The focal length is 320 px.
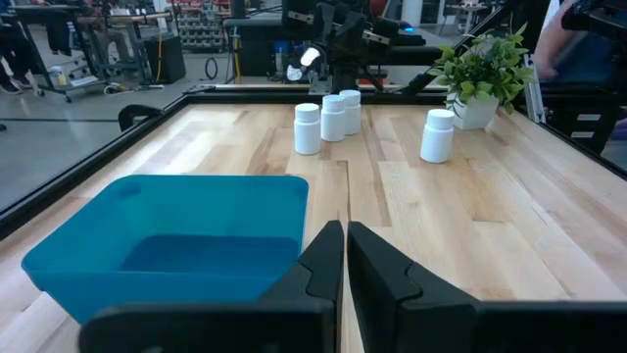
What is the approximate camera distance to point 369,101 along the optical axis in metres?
0.73

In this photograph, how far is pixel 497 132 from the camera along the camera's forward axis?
567 millimetres

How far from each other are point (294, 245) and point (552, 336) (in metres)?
0.31

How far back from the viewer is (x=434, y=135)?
18.10 inches

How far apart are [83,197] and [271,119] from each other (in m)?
0.36

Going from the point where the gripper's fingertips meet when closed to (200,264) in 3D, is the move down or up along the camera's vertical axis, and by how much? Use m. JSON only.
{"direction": "down", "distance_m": 0.065}

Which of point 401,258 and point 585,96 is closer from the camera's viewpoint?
point 401,258

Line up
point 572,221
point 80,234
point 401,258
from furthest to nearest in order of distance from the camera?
point 572,221
point 80,234
point 401,258

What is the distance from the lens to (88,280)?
209mm

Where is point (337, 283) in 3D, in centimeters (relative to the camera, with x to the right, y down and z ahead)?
(0.4, 2.1, 6.4)

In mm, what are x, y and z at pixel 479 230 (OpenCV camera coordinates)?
(177, 56, 342)

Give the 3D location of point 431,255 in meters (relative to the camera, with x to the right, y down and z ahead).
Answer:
(0.114, 0.075, 0.314)

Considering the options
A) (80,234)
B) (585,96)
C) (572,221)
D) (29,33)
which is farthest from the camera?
(29,33)

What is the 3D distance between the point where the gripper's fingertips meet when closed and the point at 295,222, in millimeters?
227

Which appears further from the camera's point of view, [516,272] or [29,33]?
[29,33]

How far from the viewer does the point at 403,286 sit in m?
0.06

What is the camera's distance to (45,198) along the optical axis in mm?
395

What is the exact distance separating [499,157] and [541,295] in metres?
0.27

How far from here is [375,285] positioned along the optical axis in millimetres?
70

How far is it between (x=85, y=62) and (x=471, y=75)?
4189 mm

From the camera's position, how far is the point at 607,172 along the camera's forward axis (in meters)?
0.44

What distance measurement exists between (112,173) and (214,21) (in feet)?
12.79

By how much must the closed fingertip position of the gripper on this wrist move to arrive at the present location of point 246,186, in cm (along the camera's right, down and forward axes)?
(-8.0, -1.2, 20.9)

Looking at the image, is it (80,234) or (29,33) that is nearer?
(80,234)

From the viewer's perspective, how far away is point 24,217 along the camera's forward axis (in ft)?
1.21

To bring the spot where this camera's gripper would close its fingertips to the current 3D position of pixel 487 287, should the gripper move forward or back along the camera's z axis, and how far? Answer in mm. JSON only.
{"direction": "forward", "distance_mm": 166}

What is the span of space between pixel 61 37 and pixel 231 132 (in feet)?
12.88
